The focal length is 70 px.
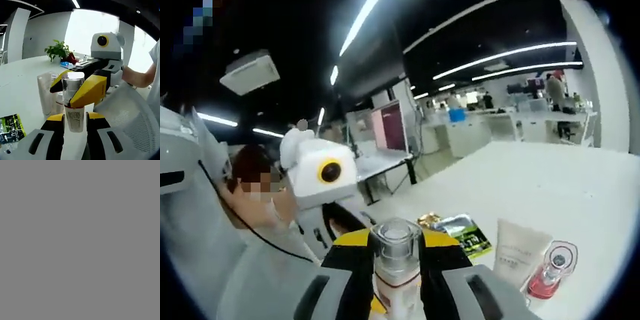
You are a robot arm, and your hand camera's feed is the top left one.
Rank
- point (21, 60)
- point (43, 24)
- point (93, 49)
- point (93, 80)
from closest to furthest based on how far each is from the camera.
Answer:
1. point (93, 80)
2. point (93, 49)
3. point (21, 60)
4. point (43, 24)

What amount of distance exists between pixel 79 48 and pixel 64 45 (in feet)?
4.666

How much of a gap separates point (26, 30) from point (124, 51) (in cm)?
433.0

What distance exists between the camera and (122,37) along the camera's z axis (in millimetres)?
124

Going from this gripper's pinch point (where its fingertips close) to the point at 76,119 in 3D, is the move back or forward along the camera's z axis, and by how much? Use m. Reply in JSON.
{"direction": "back", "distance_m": 0.030}

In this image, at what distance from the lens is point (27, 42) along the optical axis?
2.256 m

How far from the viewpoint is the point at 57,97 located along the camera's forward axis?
0.699ft

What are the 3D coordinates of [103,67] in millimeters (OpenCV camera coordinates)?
(55, -30, 156)

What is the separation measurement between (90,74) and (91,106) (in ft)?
0.871

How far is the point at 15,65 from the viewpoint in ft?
1.925

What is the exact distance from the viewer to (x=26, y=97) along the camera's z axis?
0.280 metres

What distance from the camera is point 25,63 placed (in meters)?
0.709

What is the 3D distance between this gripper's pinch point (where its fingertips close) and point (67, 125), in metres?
0.165

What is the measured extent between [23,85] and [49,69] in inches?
15.01

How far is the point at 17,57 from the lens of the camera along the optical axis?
1.826 m

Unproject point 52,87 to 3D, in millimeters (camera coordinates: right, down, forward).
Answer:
(-38, 10, 91)

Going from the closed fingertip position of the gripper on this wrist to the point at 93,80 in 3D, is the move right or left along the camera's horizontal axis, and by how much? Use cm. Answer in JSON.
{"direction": "right", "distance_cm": 2.7}

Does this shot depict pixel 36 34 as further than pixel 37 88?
Yes

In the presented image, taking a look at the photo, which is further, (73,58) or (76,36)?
(76,36)

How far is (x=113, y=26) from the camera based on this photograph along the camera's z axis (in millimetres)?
1744

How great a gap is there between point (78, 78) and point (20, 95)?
384 millimetres

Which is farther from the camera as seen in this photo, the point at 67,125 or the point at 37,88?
the point at 37,88

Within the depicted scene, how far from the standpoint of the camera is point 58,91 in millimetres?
98

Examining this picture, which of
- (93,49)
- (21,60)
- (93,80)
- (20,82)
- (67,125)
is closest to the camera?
(93,80)

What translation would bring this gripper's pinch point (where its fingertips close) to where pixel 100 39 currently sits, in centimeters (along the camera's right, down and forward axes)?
(5.8, -14.1, 1.0)

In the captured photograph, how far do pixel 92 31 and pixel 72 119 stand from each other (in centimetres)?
258.2

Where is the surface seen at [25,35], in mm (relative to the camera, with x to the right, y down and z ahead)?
(-2598, -2187, 2111)
